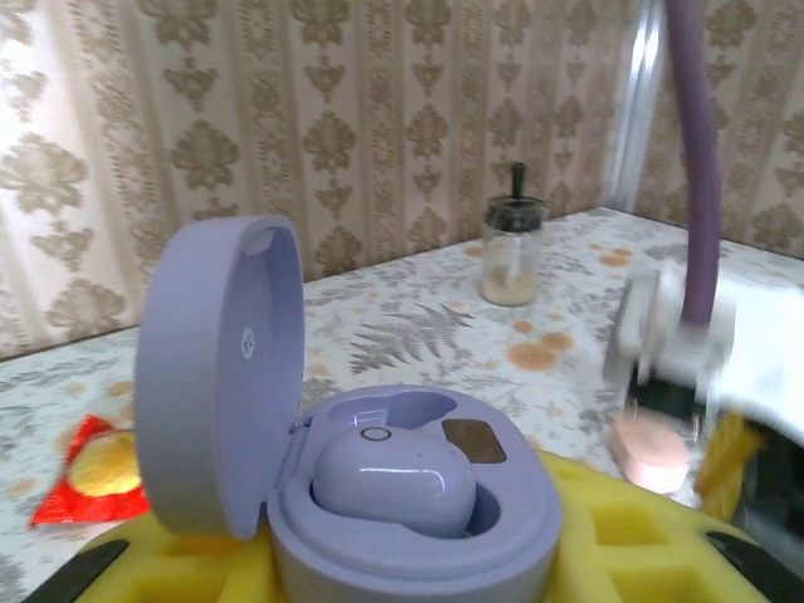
### Sweeping your eyes across the image from left to right, which do you reach first, the black lid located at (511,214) or the red snack packet located at (98,489)?
the red snack packet

### If the red snack packet located at (98,489) were dragged vertically to the bottom of the photo, would the bottom-left quarter contain it?
yes

### Compared with the spot now at the image centre, does the lilac charging case located at (214,426) slip out of the picture earlier or later when the camera turns left?
later

### If the arm drove the camera straight at either of the black lid or the red snack packet located at (98,489) at the same speed, which would leave more time to stop before impact?
the black lid

### Reading the picture downward from its upper edge, which comes last, the red snack packet located at (98,489) or the black lid?
the red snack packet

### Sweeping a ruler's edge bottom-to-top across the picture, which object does it meet first, the black lid or the lilac earbud located at (408,478)?
the lilac earbud

